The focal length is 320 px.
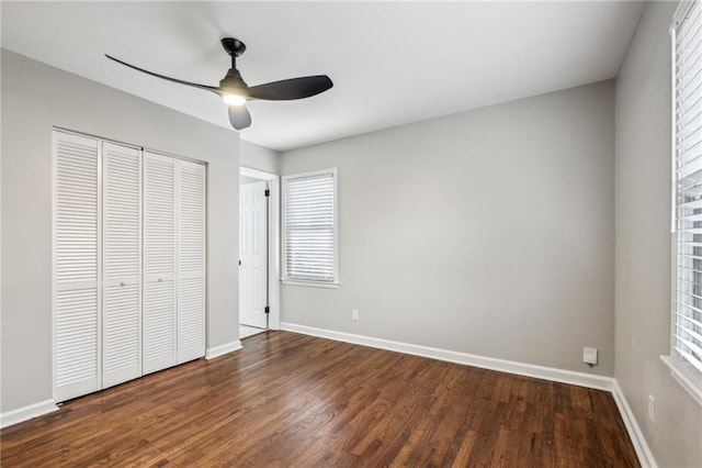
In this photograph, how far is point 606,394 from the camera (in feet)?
8.45

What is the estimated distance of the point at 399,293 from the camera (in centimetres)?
370

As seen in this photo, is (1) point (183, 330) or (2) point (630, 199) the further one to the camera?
(1) point (183, 330)

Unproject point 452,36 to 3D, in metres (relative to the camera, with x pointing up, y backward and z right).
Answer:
(1.28, -2.11, 0.66)

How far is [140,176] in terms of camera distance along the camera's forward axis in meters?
3.02

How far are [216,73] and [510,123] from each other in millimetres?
2635

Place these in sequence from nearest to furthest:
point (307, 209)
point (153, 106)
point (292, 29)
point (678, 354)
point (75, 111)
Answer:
1. point (678, 354)
2. point (292, 29)
3. point (75, 111)
4. point (153, 106)
5. point (307, 209)

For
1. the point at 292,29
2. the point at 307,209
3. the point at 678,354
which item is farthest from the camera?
the point at 307,209

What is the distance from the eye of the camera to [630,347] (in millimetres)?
2162

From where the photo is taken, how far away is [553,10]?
6.12 ft

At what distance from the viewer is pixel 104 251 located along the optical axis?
276 centimetres

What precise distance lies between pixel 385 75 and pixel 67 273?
116 inches

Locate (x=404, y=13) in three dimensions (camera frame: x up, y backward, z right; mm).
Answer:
(1283, -1889, 310)

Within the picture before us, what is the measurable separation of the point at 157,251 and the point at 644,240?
380 cm

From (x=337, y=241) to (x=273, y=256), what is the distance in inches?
42.9

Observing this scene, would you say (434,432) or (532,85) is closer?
(434,432)

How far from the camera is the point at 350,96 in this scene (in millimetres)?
2947

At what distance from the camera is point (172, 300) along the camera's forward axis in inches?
129

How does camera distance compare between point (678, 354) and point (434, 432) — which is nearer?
point (678, 354)

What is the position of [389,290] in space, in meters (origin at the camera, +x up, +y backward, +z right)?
(-0.66, -3.78, 0.45)

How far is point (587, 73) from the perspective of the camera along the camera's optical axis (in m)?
2.54

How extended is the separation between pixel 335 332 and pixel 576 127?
336 cm

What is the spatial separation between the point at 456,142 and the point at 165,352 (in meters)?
3.61
